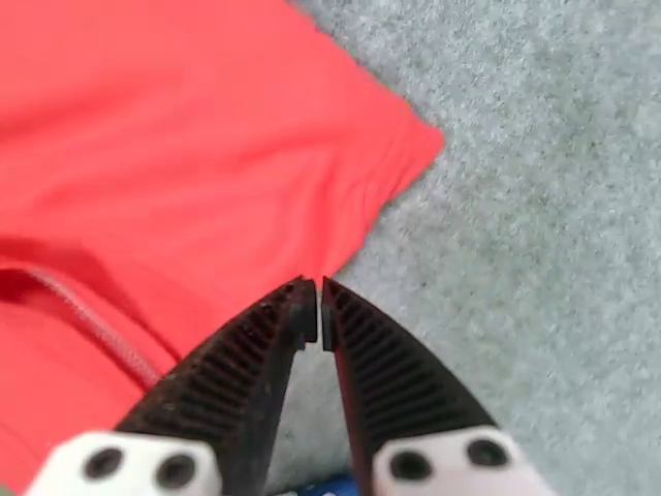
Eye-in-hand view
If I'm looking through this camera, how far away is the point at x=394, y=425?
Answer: around 0.084 m
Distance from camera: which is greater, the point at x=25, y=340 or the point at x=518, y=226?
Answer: the point at x=518, y=226
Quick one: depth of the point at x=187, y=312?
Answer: around 0.195 m
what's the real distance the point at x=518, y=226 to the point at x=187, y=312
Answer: around 0.157 m
